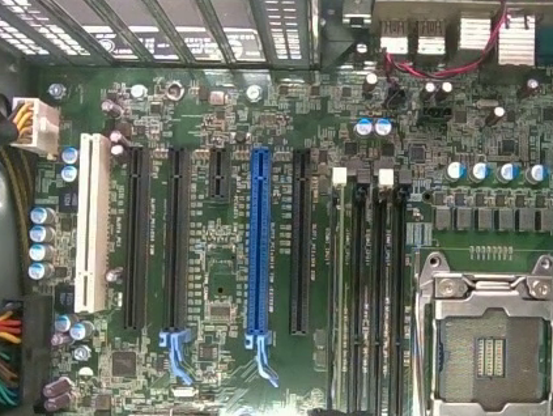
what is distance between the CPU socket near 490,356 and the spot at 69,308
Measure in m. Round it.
Estimated: 0.21 metres.
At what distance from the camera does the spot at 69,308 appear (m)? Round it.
I'd estimate 0.26 metres.
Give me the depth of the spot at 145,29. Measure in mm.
The depth is 231 millimetres.
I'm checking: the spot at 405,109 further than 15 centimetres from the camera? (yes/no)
yes
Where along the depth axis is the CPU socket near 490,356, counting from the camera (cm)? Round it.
It's roughly 24 centimetres from the lens.
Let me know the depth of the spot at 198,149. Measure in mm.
Depth: 266 millimetres.
